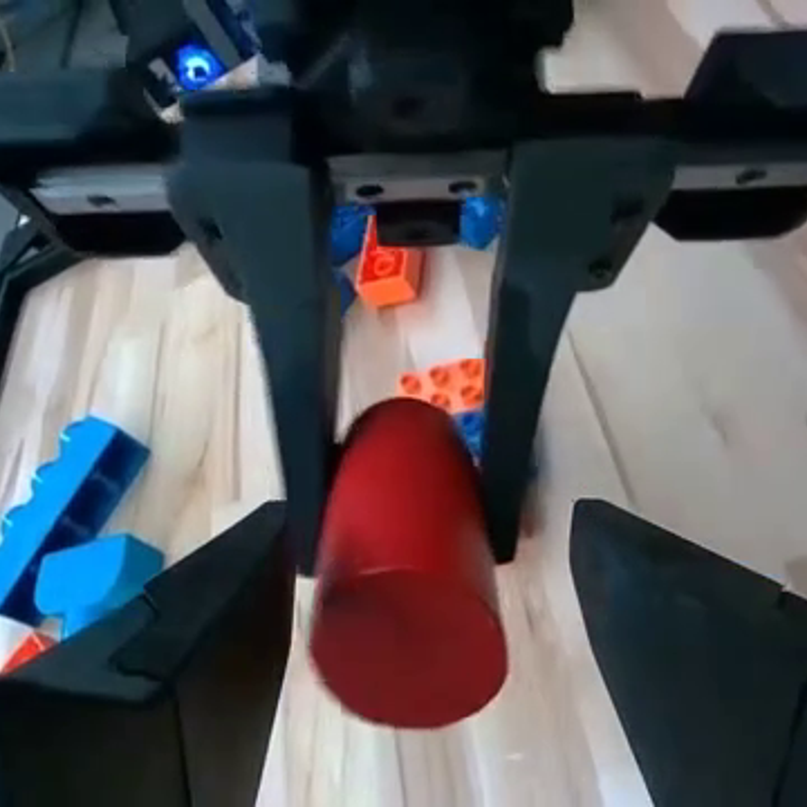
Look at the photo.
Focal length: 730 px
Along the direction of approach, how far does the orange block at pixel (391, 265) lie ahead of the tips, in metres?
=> It's 0.345 m.
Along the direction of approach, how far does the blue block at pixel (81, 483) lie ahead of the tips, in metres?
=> It's 0.301 m.
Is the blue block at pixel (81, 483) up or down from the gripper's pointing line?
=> You'd move down.
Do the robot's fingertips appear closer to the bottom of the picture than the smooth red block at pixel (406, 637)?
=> No.
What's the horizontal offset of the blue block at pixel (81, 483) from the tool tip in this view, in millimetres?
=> Should be 184 mm to the left.
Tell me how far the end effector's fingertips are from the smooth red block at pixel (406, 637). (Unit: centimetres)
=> 1.5 cm away.
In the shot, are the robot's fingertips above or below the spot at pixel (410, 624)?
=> In the shot, the robot's fingertips are above the spot at pixel (410, 624).
